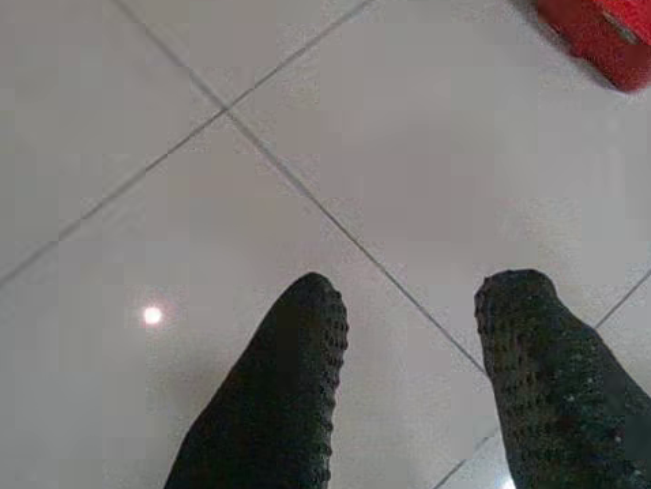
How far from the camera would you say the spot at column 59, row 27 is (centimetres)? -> 92.7 centimetres.
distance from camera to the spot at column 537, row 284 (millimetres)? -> 87 millimetres.
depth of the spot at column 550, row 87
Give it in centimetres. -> 79.0 centimetres.
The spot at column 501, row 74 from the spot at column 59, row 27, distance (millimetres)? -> 700 millimetres.
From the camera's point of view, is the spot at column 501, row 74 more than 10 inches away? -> Yes.
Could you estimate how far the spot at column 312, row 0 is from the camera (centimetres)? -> 88.5 centimetres.
